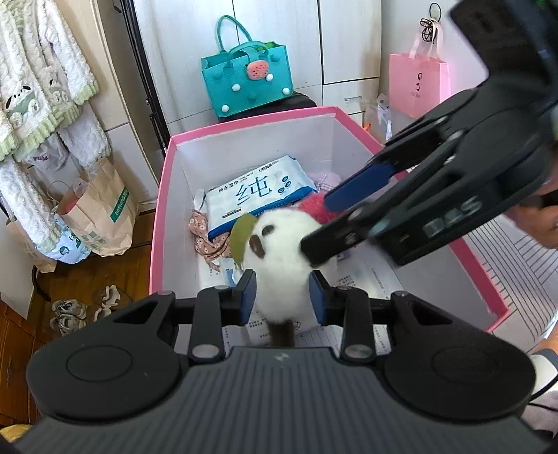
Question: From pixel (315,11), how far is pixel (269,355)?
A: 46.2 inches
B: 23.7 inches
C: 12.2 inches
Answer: A

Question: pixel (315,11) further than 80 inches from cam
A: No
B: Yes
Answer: A

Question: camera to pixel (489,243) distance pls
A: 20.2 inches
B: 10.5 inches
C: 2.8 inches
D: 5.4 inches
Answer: B

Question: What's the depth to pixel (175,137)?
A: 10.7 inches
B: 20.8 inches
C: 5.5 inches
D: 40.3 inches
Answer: A

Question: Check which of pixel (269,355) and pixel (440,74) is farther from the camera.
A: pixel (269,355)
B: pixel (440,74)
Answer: B

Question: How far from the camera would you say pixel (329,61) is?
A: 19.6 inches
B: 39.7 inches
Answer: B

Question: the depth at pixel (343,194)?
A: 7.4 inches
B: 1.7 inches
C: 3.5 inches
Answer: A

